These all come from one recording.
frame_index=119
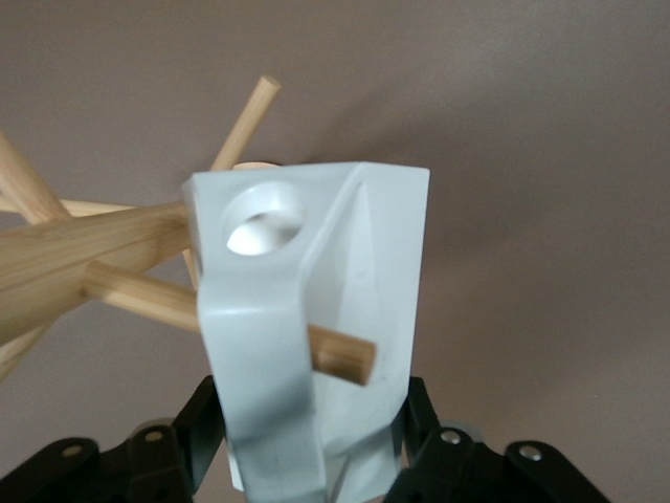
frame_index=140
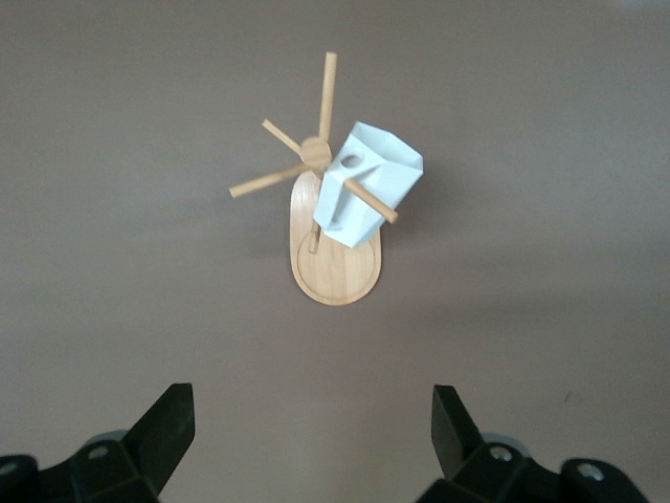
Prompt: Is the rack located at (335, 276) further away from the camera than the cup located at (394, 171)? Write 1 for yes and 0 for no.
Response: 1

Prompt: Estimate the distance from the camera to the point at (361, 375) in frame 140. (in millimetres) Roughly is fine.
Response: 640 millimetres

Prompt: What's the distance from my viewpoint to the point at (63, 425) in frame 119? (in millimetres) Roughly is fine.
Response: 386 millimetres

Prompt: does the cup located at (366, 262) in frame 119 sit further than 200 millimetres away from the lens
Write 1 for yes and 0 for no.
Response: 0

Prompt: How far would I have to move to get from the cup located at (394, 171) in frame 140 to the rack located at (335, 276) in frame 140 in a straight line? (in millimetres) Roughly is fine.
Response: 277 millimetres

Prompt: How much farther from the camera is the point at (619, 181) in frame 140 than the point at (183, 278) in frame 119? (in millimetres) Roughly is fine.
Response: 231 millimetres

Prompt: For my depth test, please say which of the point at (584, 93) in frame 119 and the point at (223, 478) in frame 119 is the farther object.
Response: the point at (223, 478) in frame 119

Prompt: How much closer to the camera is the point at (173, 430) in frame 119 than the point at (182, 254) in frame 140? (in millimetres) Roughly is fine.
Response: 517 millimetres

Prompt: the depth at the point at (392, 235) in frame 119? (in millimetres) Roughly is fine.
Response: 121 millimetres

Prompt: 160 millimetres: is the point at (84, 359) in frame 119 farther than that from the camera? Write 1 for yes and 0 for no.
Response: 1

